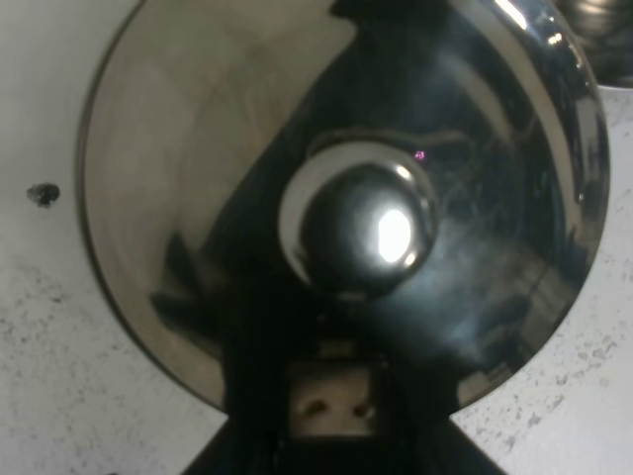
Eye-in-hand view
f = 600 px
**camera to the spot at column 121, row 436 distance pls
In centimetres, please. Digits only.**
19.5

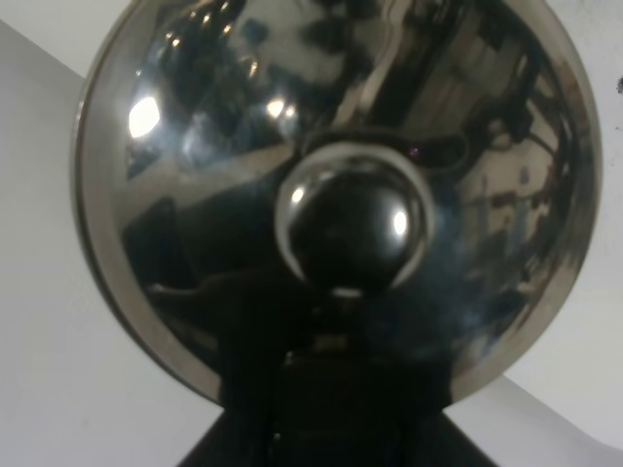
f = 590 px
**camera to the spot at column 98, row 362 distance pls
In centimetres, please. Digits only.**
42.2

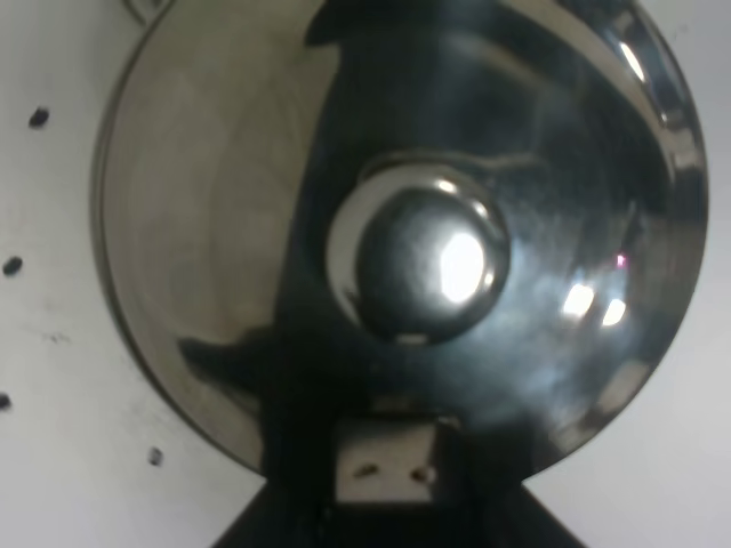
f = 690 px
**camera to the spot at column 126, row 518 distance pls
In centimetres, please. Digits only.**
33.3

